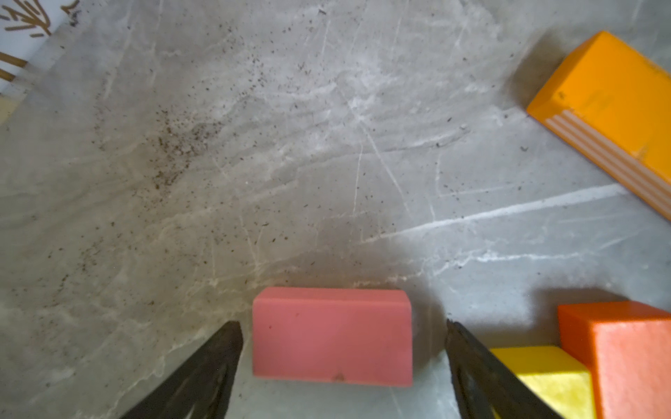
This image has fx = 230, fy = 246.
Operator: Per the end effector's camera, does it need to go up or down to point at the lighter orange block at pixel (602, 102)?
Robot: Up.
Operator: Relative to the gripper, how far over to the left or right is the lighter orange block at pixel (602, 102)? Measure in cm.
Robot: 9 centimetres right.
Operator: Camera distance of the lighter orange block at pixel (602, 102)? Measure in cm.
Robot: About 8 centimetres.
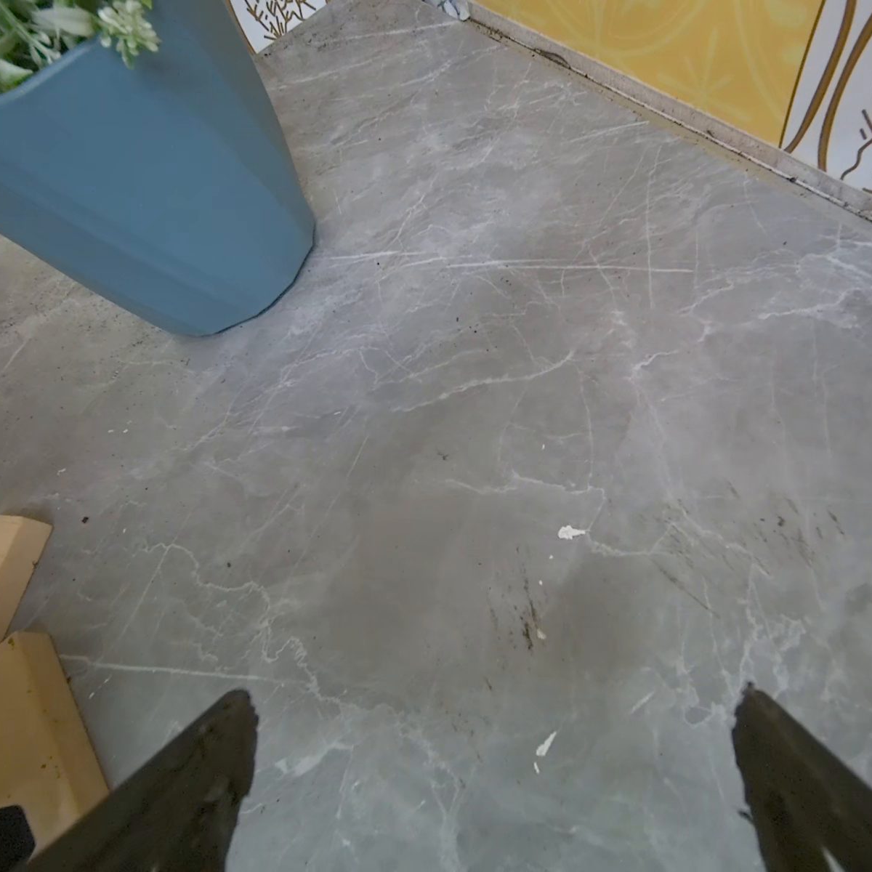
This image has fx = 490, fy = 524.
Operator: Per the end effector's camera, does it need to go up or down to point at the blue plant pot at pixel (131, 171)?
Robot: Up.
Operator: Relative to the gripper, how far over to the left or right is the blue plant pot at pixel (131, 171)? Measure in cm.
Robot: 13 centimetres left.
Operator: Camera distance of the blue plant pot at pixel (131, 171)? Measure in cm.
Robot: About 18 centimetres.
